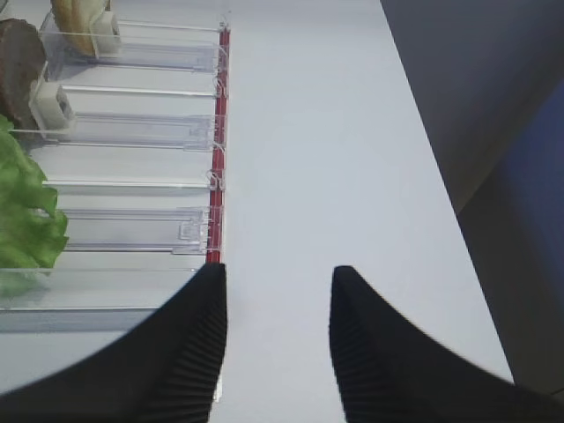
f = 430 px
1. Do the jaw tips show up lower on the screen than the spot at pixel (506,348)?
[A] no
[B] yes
A
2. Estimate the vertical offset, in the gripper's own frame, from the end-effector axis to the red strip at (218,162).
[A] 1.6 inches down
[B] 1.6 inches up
A
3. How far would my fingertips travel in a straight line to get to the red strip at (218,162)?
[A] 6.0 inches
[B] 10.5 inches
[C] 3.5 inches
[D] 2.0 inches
B
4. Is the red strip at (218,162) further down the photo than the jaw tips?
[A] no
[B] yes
A
